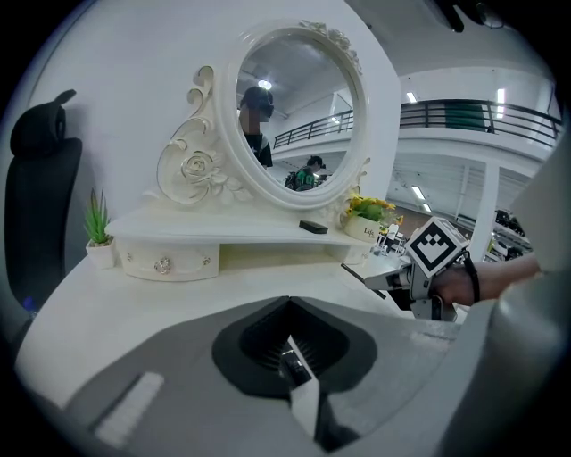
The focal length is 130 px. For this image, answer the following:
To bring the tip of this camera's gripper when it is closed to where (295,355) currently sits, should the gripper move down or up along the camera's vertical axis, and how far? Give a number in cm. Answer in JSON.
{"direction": "down", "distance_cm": 9.0}

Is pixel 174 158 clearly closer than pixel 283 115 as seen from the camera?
Yes

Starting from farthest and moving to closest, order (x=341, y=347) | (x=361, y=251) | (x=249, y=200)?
(x=361, y=251) > (x=249, y=200) > (x=341, y=347)

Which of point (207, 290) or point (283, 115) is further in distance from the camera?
point (283, 115)

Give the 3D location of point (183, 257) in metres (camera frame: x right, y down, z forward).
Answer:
(-0.158, 0.042, 0.176)

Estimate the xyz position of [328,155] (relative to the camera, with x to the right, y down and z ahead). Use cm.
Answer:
(120.4, -211.2, 344.5)

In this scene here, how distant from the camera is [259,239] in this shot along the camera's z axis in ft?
0.77

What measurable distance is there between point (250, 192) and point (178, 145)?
186 millimetres

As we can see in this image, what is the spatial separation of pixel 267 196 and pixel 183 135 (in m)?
0.23

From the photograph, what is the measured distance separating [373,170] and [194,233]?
68.5 centimetres

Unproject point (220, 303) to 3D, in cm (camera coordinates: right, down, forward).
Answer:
(-9.8, 11.1, 17.7)

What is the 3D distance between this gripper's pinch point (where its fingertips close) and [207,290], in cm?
16.5

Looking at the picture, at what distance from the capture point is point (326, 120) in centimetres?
348.9

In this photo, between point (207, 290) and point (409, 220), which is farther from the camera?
point (409, 220)

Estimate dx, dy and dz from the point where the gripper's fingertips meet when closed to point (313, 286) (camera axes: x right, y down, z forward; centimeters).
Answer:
(5.2, 7.0, 17.2)

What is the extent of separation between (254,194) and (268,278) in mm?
199

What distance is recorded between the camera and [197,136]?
21.2cm

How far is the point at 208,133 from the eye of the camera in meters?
0.22

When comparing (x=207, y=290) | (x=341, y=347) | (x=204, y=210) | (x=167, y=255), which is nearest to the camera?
(x=341, y=347)

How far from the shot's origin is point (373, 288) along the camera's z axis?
21.6cm

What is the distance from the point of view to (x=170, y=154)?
0.20 metres

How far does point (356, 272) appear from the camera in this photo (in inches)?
15.44

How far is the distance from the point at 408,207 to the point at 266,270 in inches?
200.32

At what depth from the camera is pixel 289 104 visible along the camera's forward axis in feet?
13.51

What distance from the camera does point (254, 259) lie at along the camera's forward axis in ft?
1.07

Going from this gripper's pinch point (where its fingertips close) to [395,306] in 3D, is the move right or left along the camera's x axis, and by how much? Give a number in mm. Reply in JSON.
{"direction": "right", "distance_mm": 264}

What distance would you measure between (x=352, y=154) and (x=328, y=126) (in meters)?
4.36
